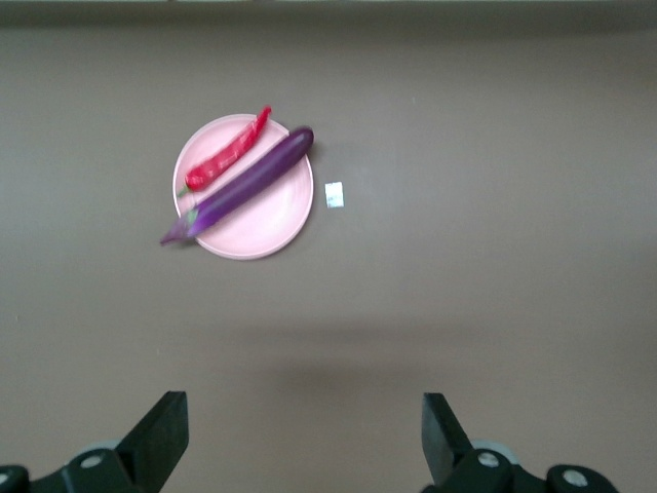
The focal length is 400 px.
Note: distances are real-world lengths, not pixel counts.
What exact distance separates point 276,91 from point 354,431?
0.507 m

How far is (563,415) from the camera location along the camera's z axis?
560 millimetres

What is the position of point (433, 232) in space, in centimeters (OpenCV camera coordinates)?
(14.5, -2.6, 56.8)

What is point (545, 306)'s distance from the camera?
1.839 feet

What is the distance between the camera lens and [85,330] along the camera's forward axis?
1.948 feet

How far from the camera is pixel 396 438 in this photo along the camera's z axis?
57.2cm

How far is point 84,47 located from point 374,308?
581 mm

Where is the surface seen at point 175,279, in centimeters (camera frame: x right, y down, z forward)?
(-23.2, 4.3, 58.7)

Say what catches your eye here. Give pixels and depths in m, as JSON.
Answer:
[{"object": "small white tag", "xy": [334, 194], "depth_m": 0.575}, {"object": "pink plate", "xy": [278, 211], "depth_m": 0.575}]

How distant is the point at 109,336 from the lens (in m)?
0.592

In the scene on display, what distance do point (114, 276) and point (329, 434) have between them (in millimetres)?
394

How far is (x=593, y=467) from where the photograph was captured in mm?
557

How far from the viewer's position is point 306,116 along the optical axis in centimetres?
57.6

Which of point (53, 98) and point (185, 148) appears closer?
point (185, 148)

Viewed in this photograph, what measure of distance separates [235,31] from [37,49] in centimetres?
30.3

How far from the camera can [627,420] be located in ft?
1.821
